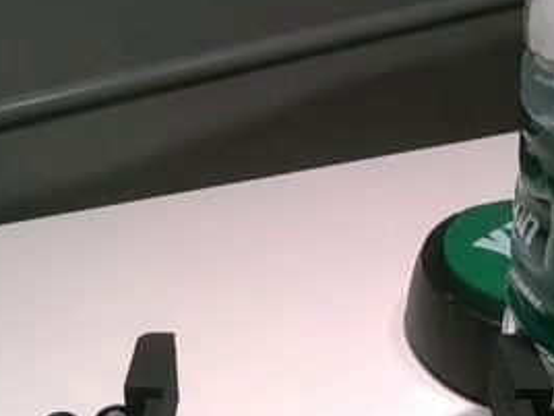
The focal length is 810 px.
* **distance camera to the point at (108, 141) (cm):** 85.0
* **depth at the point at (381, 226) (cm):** 35.1
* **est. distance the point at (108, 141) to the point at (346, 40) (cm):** 29.9
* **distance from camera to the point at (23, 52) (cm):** 77.7
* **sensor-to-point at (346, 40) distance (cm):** 68.0
